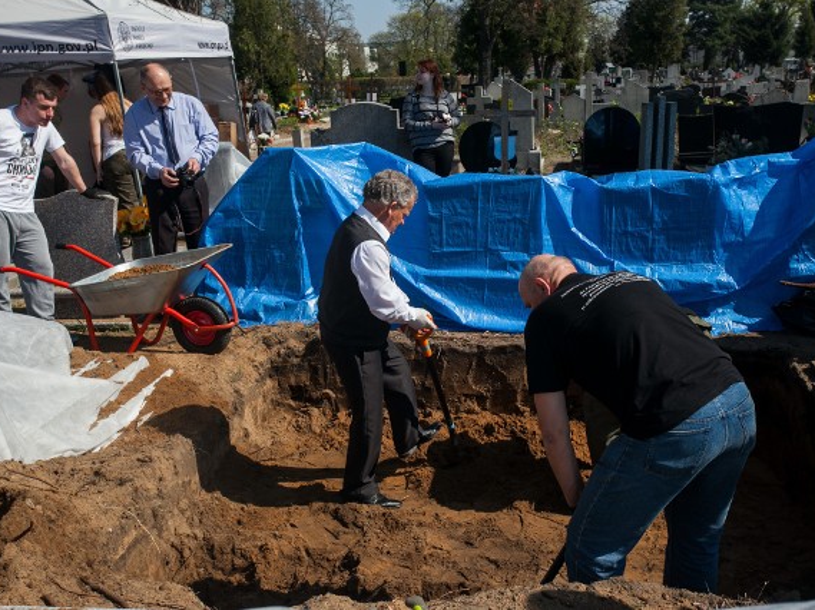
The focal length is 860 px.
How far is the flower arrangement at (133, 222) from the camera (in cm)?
765.6
